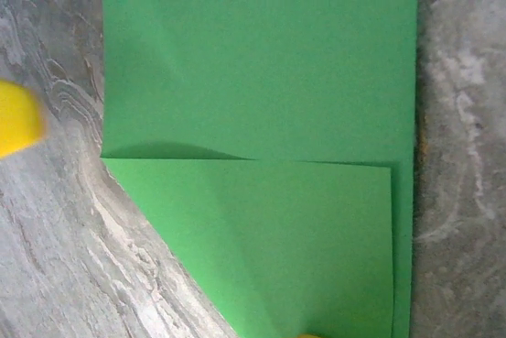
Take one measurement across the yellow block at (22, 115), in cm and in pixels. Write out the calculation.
Actual span ≈ 1.7 cm
Edge pixels: (22, 87), (22, 148)
Span in pixels = 148 − 87 = 61 px
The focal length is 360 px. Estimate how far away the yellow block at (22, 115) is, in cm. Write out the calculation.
Depth = focal length × actual span ÷ span in pixels = 360 × 1.7 ÷ 61 = 10.0 cm
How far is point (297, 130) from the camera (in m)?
0.083
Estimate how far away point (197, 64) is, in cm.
9.7
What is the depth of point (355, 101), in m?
0.074
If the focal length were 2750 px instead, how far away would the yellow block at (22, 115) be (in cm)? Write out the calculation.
Depth = focal length × actual span ÷ span in pixels = 2750 × 1.7 ÷ 61 = 76.6 cm
